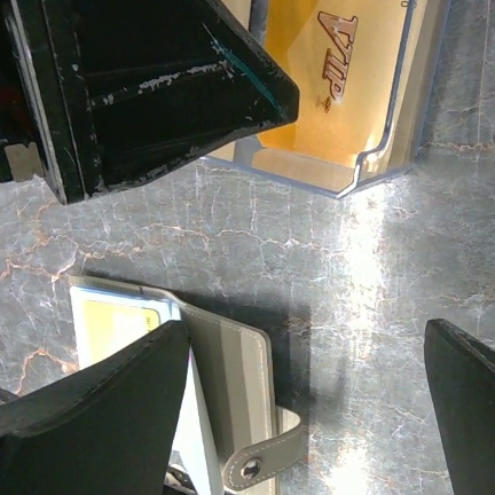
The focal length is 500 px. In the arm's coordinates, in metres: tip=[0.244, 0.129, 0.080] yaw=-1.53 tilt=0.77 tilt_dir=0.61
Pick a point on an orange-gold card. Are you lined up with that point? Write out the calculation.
Orange-gold card: pixel (335, 34)
Spot straight below the gripper: (388, 273)
Error right in the picture ≈ -0.014 m
Error up in the picture ≈ 0.091 m
Picture right, in the arm's axes = (cos(yaw), sin(yaw)) = (cos(-1.53), sin(-1.53)) = (0.041, -0.999)
Picture up, in the arm's axes = (-sin(yaw), cos(yaw)) = (0.999, 0.041)
Move = error right × picture right + error up × picture up = -0.014 × (0.041, -0.999) + 0.091 × (0.999, 0.041) = (0.090, 0.018) m
Target = tip + move = (0.244, 0.129) + (0.090, 0.018) = (0.334, 0.147) m
Length of the move = √(0.090² + 0.018²) = 0.092 m
Lined up (within 0.02 m)? 0.092 ≥ 0.02, so no
